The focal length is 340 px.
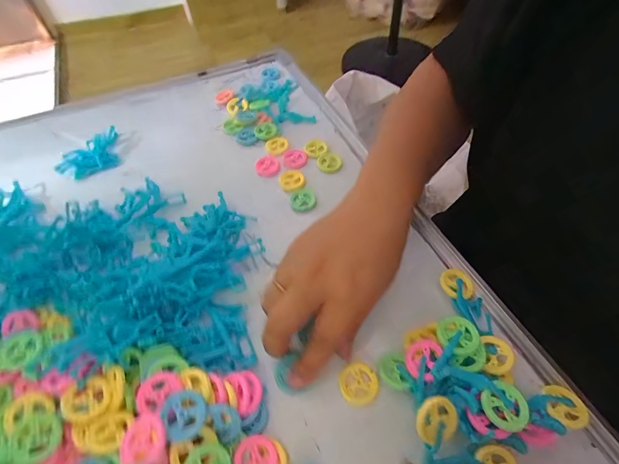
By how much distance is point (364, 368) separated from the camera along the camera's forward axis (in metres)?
0.268

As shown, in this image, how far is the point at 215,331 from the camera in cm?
28.1

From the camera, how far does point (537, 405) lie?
0.793 feet

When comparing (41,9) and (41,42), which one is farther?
(41,42)

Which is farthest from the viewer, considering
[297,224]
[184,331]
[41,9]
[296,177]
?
[41,9]

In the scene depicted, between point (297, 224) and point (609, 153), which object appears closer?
point (297, 224)

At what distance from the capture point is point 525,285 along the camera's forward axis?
47.3 centimetres

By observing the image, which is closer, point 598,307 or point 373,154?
point 373,154

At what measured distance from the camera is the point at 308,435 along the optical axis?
0.246 metres

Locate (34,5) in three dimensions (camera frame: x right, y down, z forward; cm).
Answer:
(-125.2, -103.5, 155.6)

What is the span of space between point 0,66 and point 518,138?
2511 mm

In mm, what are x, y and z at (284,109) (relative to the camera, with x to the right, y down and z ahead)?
(-35, -171, 476)

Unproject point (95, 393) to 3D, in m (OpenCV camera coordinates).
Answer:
(-0.153, 0.115, 0.244)

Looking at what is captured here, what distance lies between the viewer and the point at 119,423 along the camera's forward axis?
0.771ft

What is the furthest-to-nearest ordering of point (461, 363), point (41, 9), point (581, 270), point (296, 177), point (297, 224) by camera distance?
point (41, 9) > point (581, 270) > point (296, 177) > point (297, 224) > point (461, 363)

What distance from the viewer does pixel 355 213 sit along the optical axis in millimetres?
264

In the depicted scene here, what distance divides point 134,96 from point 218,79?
0.129 metres

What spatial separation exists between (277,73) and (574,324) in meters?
0.545

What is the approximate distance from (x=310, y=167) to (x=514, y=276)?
12.80 inches

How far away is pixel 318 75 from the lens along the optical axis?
1.565 meters

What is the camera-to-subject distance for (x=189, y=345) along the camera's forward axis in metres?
0.272

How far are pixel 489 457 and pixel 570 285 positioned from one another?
33.1 centimetres
